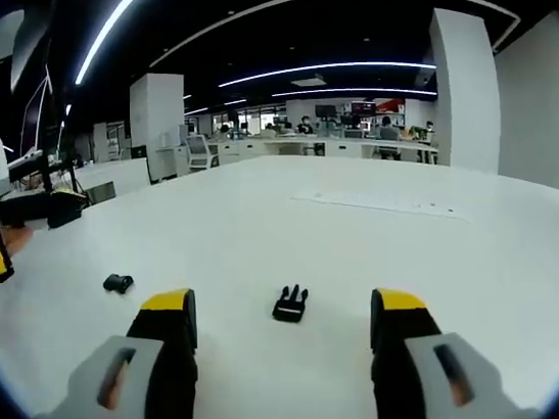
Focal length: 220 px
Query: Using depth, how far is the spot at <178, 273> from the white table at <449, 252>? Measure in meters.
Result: About 0.27 metres.
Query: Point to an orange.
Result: I don't see an orange.
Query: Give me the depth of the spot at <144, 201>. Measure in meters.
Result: About 0.40 metres.
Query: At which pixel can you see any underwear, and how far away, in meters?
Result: I can't spot any underwear.
